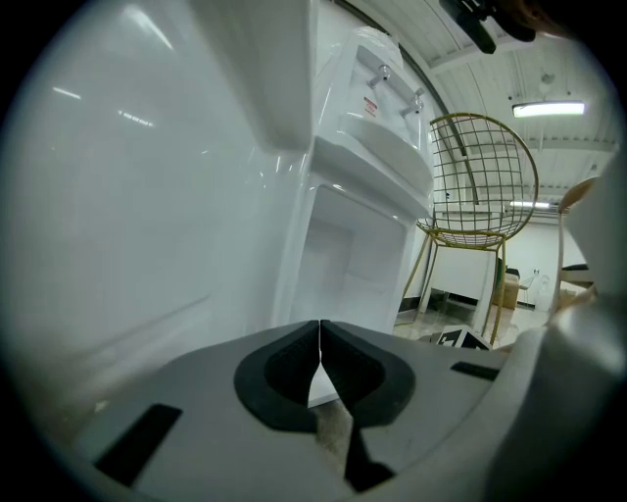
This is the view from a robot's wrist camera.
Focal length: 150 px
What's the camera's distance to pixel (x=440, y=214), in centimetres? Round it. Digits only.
90
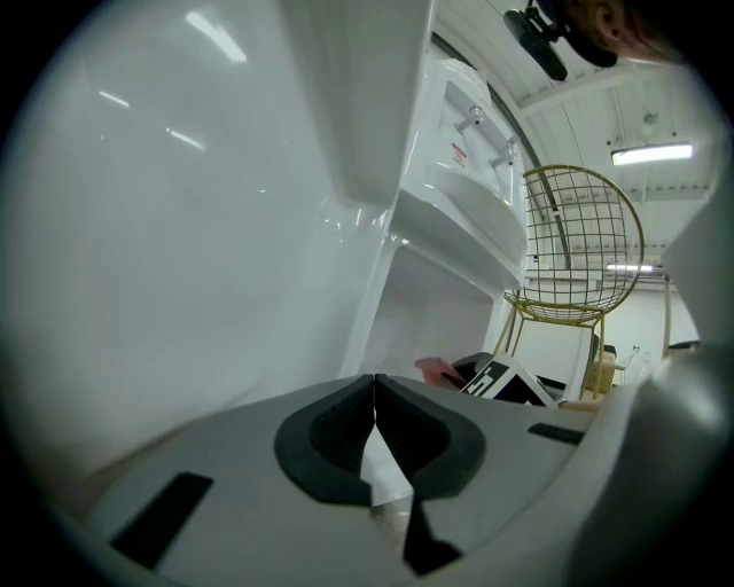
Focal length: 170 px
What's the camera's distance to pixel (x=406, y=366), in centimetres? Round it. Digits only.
40
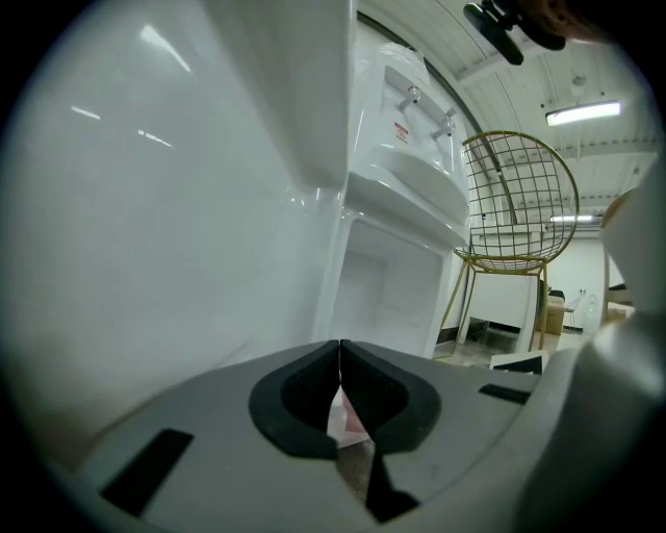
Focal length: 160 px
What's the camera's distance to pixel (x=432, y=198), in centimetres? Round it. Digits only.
19
